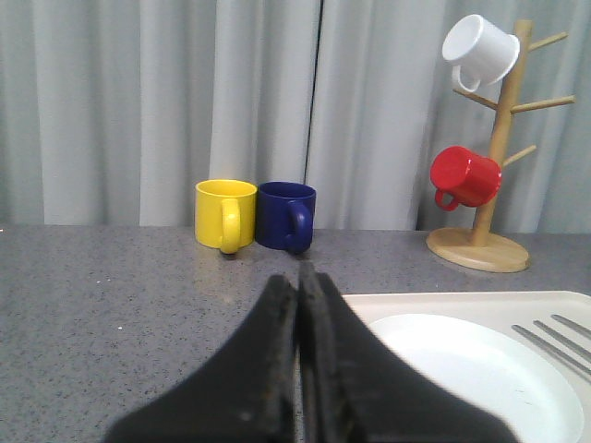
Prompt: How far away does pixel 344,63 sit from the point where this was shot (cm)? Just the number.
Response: 67.4

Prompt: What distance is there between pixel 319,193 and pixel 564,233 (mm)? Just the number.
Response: 480

